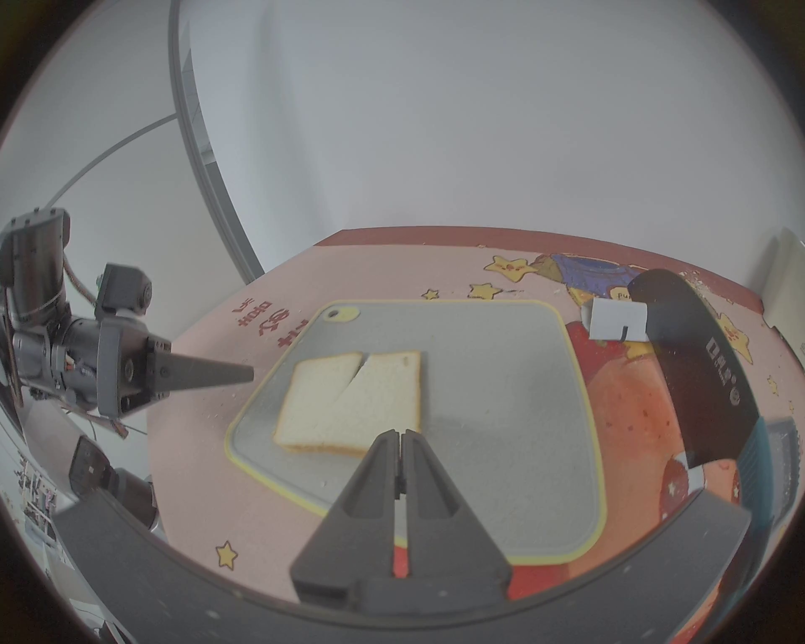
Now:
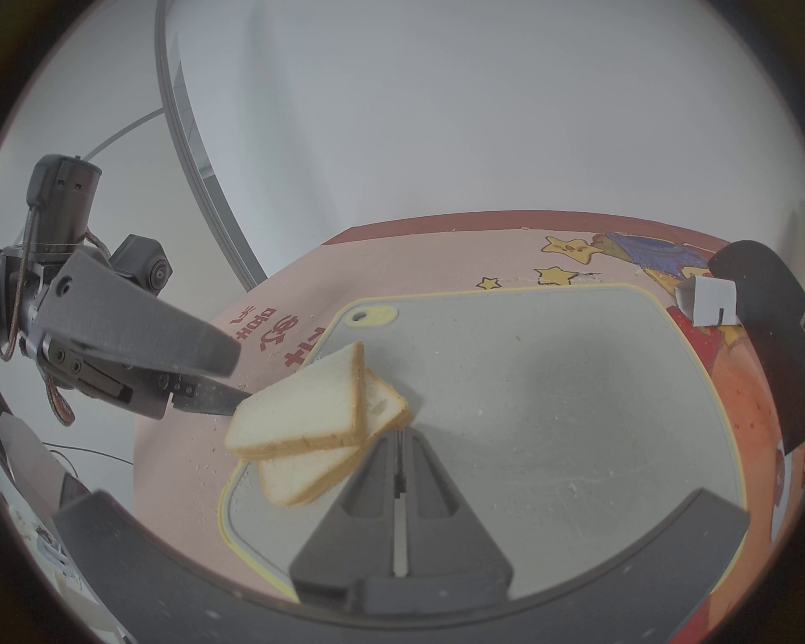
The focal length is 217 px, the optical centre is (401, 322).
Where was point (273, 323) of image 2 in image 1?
[269, 315]
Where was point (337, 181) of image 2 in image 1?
[331, 187]
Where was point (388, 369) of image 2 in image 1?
[346, 350]
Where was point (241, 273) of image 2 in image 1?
[240, 265]
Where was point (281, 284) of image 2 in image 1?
[276, 281]
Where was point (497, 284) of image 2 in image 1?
[436, 296]
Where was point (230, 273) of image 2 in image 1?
[232, 268]
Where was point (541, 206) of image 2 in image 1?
[505, 224]
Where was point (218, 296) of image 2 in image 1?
[220, 287]
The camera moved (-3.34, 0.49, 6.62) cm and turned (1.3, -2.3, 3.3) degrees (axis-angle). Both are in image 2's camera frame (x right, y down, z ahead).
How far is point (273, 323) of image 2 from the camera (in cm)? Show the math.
Same point in image 1: (269, 315)
Lens distortion: too large to triangulate
Estimated depth ≈ 23.2 cm
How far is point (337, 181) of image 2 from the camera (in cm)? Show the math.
Same point in image 1: (331, 187)
Lens distortion: too large to triangulate
Estimated depth ≈ 48.9 cm
